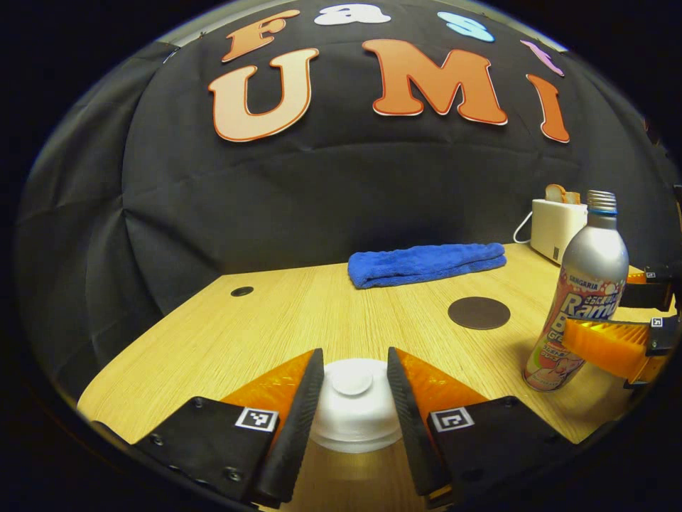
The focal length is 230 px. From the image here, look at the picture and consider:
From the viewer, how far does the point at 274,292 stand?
0.480 meters

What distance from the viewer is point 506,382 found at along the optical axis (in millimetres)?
141

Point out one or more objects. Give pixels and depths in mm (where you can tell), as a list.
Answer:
- dark round coaster [479,313]: 277 mm
- white teacup lid [354,405]: 104 mm
- folded blue towel [425,263]: 450 mm
- wooden table [293,320]: 352 mm
- bottle [581,299]

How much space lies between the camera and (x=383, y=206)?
52.0 centimetres

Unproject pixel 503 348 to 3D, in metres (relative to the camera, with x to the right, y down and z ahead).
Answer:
(0.186, 0.121, 0.192)

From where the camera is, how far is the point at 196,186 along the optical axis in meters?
0.487

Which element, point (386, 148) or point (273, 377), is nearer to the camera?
point (273, 377)

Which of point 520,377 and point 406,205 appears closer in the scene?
point 520,377

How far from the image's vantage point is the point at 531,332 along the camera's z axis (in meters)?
0.199

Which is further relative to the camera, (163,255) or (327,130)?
(163,255)

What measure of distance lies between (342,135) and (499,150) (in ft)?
1.258

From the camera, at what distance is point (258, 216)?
543 millimetres

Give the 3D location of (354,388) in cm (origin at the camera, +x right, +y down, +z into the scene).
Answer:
(0.7, 8.8, 11.2)

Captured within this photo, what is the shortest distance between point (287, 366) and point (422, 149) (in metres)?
0.524

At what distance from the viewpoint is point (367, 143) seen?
45.2 cm

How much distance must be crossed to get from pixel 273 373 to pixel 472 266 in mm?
455

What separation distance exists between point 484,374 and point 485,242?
0.485 meters

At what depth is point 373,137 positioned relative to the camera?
443mm
